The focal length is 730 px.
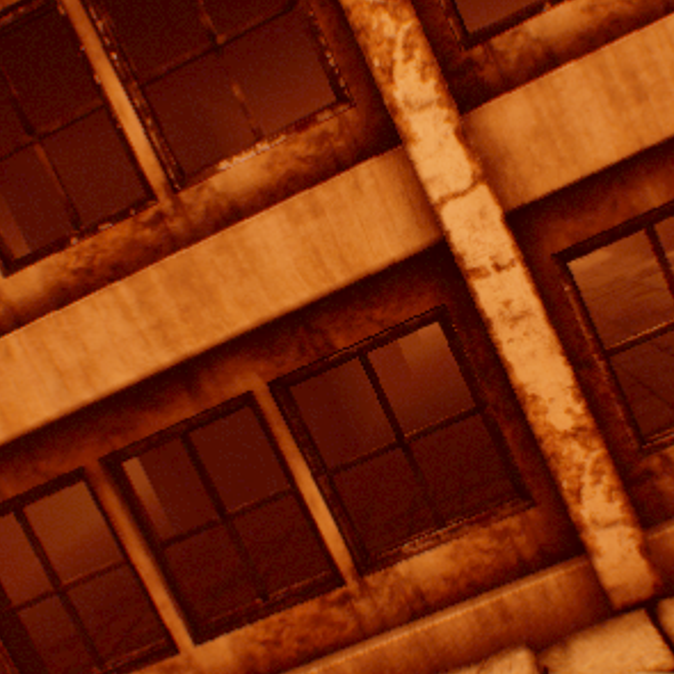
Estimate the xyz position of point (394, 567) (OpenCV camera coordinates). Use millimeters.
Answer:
(435, 1664, 5253)

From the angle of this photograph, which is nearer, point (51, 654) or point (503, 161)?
point (503, 161)

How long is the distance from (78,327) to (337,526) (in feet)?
7.47

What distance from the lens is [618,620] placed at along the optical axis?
15.6 feet

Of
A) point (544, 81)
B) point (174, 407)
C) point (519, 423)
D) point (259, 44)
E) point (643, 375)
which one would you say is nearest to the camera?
point (544, 81)

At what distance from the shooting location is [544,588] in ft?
16.3

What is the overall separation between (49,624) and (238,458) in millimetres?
3206

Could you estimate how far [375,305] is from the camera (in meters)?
5.01

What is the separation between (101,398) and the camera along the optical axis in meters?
5.27

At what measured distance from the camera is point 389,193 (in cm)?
477

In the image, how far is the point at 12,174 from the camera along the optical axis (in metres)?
9.55

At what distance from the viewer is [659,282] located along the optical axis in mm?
13030

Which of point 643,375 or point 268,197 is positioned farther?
point 643,375

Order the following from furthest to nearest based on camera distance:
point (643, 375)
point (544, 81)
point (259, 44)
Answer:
point (259, 44)
point (643, 375)
point (544, 81)

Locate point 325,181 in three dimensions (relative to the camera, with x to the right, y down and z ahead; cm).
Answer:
(-5, -105, 495)

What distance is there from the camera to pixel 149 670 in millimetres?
5662

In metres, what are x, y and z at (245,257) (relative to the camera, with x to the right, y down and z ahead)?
(-0.59, -0.54, 4.98)

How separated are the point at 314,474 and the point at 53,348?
6.59 ft

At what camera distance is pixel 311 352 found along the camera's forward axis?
513cm

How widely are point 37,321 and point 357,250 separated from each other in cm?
229

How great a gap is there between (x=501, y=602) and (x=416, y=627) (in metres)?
0.63

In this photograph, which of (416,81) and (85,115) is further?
(85,115)

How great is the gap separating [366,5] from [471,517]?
11.5ft
